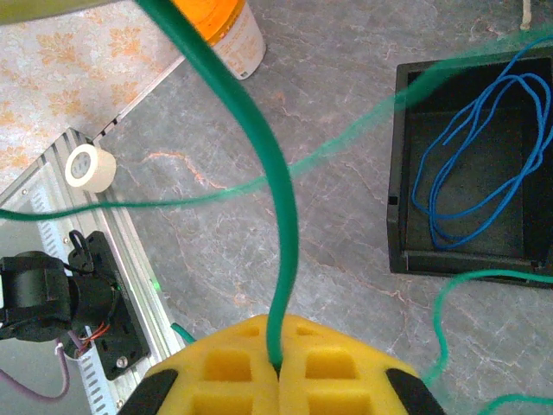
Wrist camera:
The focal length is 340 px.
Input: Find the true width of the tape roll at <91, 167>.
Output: Approximately 7.6 cm.
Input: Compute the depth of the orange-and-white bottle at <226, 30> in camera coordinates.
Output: 36.9 cm.
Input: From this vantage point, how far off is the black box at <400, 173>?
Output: 27.5 cm or so.
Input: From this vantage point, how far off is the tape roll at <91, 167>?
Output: It's 48.7 cm away.
